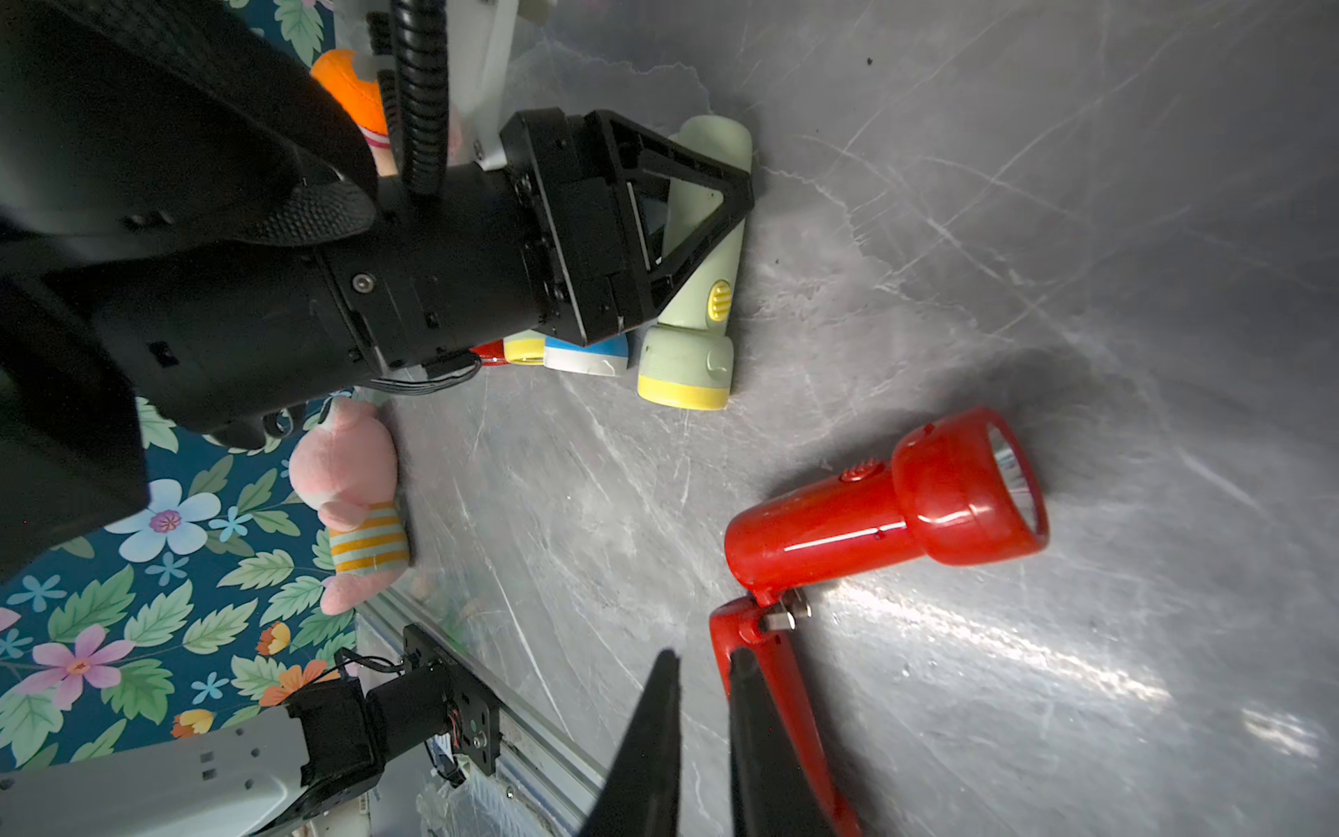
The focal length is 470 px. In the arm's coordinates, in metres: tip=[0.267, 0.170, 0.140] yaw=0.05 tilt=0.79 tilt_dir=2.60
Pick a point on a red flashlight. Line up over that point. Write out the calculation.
Red flashlight: pixel (870, 521)
Where the gripper would land: (867, 548)
Gap right in the picture ≈ 0.001 m
Gap up in the picture ≈ 0.010 m
Picture right, in the arm's axes = (cos(yaw), sin(yaw)) = (cos(0.05), sin(0.05)) = (0.999, 0.050)
Picture up, in the arm's axes = (-sin(yaw), cos(yaw)) = (-0.050, 0.999)
Move = gap right × picture right + gap up × picture up = 0.001 × (0.999, 0.050) + 0.010 × (-0.050, 0.999) = (0.000, 0.010) m
Goal = tip + move = (0.267, 0.170) + (0.000, 0.010) = (0.267, 0.180) m
Length of the move = √(0.000² + 0.010²) = 0.010 m
Already lined up (within 0.02 m)? 0.010 < 0.02, so yes
